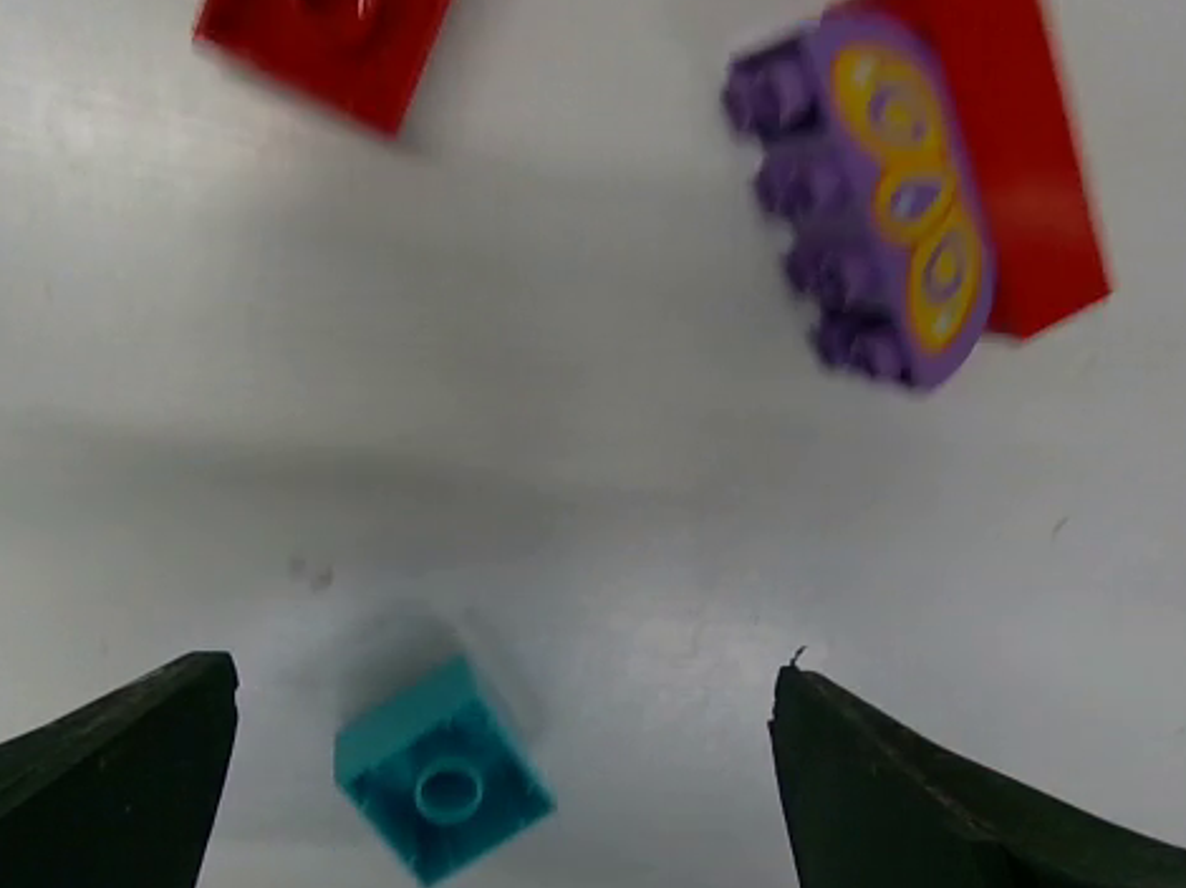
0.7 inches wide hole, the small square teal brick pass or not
Nope.
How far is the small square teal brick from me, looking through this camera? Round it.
Around 7 inches.
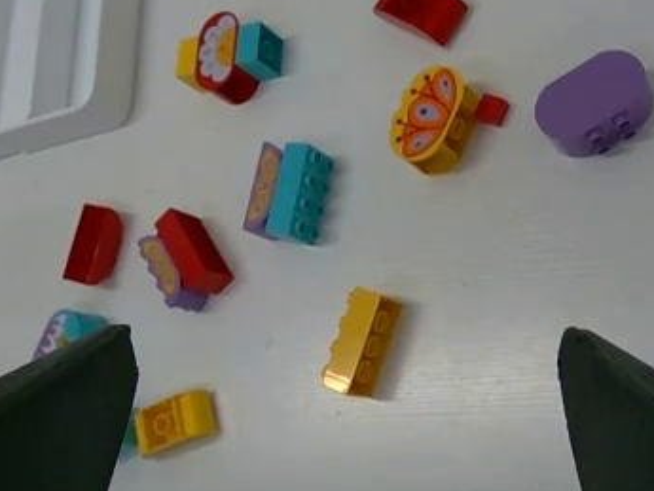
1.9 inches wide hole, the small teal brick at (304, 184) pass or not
Yep.
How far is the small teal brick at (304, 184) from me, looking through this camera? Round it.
Around 19 inches.
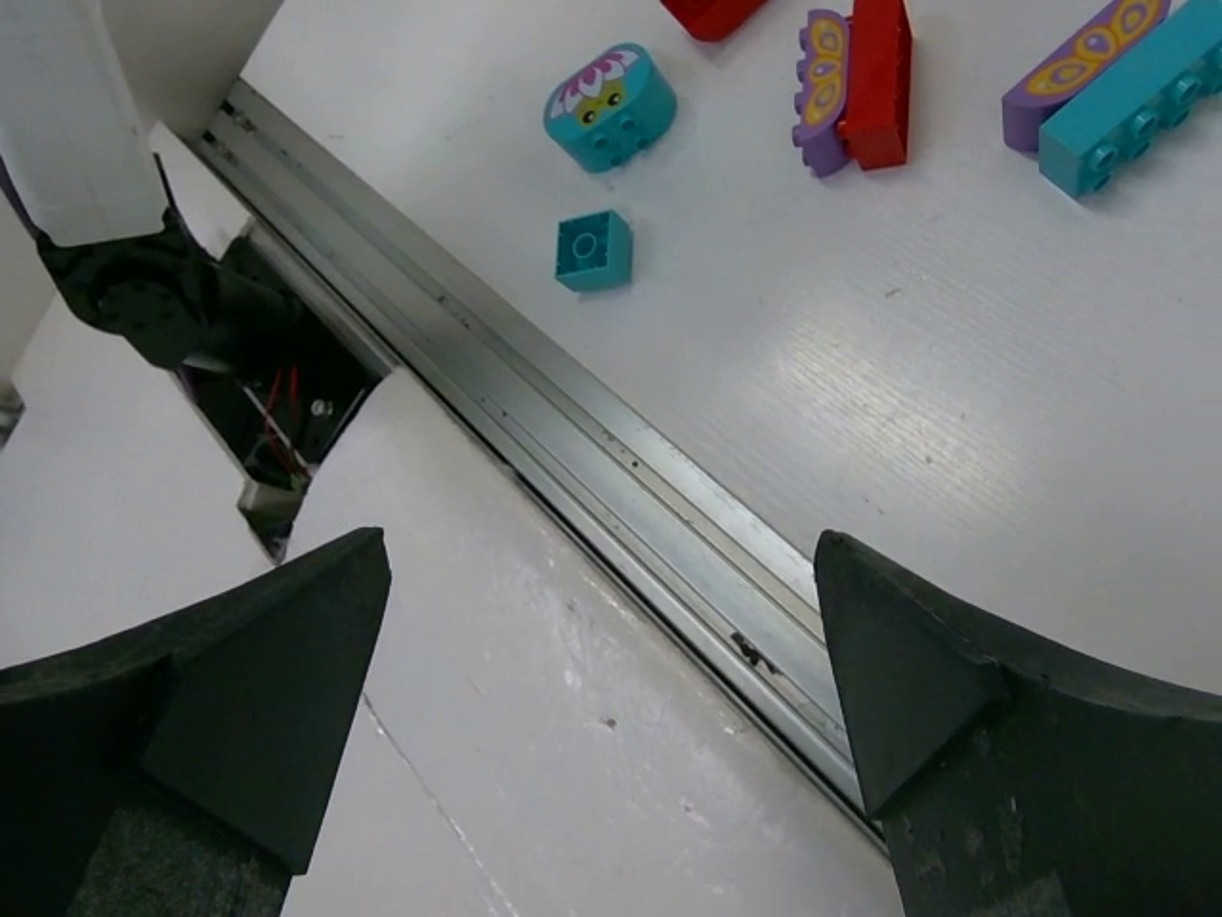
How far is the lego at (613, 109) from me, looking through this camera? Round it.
Around 14 inches.
